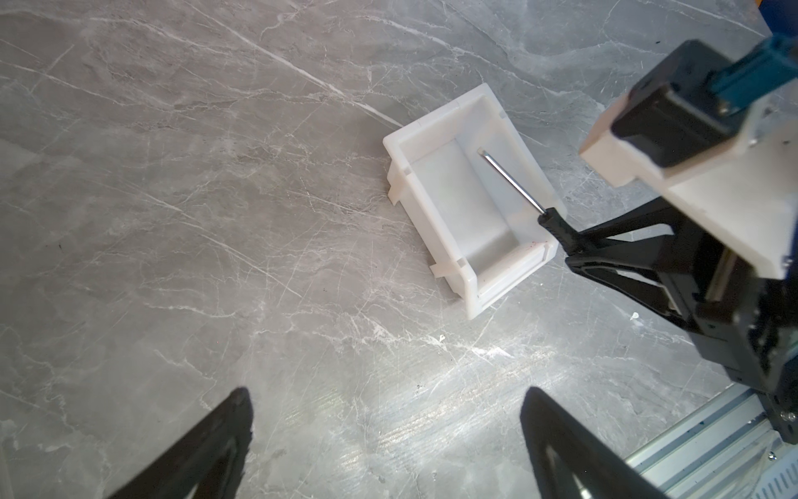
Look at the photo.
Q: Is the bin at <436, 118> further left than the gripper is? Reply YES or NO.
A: NO
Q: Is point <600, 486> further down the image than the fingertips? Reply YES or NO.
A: YES.
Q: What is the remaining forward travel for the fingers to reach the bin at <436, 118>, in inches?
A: It's 8.6 inches.
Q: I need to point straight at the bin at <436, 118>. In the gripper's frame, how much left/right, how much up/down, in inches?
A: Move 1.6 inches to the right and 2.7 inches up.
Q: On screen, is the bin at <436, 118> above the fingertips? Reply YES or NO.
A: YES.
